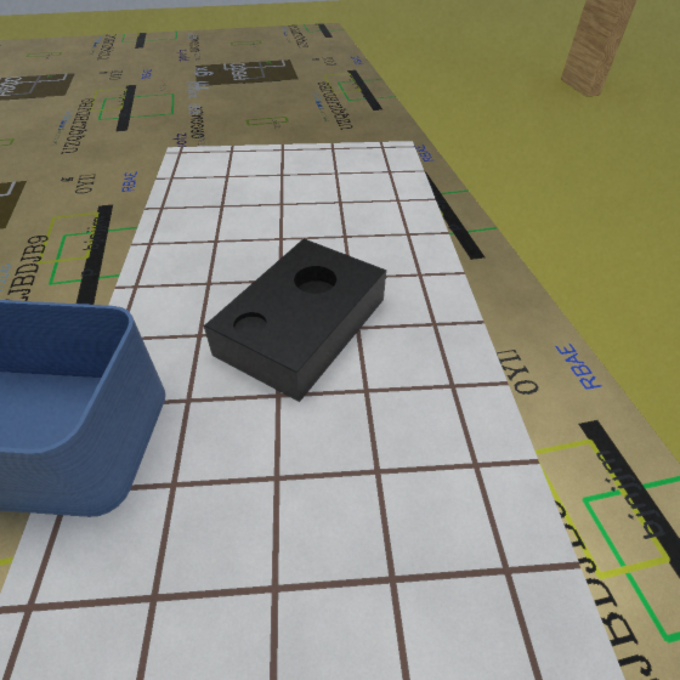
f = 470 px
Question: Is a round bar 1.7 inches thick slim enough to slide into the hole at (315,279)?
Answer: no

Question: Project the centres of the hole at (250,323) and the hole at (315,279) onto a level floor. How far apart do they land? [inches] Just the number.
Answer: 2.1

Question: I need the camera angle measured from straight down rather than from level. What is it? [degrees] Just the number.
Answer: 43

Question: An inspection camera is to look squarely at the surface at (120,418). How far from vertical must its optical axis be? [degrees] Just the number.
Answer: 90

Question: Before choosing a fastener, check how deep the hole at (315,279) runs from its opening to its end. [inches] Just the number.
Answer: 0.5

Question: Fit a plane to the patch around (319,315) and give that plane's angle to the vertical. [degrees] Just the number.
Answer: 90

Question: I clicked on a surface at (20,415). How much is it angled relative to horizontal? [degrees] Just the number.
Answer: 0

